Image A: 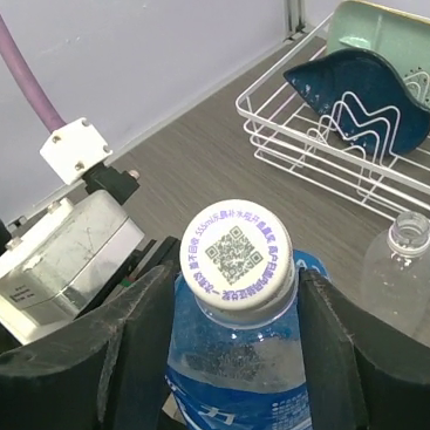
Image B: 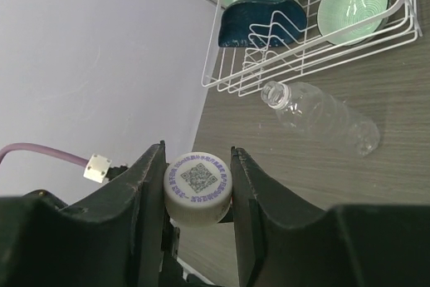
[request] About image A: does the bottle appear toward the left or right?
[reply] right
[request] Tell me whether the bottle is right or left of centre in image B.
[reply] right
